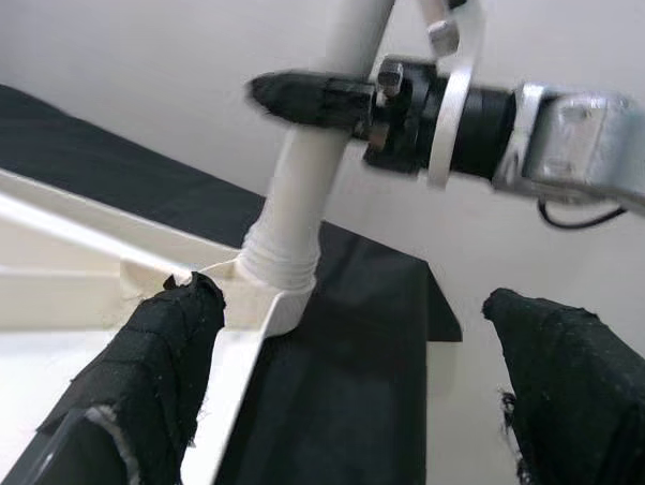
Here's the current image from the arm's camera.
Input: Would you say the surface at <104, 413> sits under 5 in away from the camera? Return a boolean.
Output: true
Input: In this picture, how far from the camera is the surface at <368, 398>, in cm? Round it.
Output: 29 cm
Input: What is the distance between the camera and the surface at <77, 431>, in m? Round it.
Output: 0.06 m
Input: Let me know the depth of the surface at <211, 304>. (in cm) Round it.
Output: 10 cm
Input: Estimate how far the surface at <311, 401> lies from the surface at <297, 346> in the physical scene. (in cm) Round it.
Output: 5 cm
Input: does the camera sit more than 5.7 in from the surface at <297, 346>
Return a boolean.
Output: true
